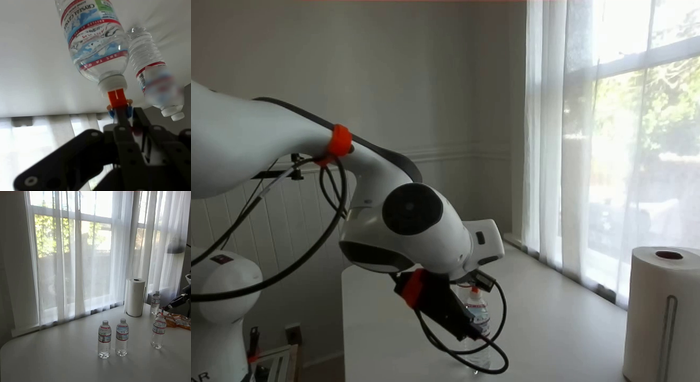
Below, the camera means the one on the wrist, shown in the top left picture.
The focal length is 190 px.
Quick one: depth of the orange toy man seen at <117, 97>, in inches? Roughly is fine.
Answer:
7 in
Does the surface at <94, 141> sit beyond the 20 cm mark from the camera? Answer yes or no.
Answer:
no
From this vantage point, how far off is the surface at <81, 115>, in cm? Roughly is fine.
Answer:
82 cm
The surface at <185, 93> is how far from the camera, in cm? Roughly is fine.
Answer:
111 cm
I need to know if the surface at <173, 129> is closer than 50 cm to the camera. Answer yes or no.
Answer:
no
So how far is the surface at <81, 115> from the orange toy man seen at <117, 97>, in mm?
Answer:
647 mm
